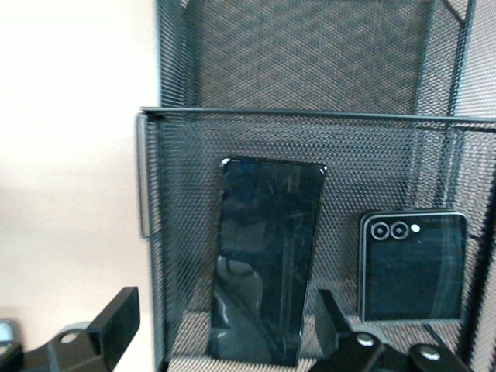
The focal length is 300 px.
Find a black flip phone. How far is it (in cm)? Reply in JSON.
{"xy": [412, 249], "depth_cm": 20.7}
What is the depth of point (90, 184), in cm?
34.1
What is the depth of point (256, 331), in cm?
22.2
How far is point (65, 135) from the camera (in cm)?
33.1
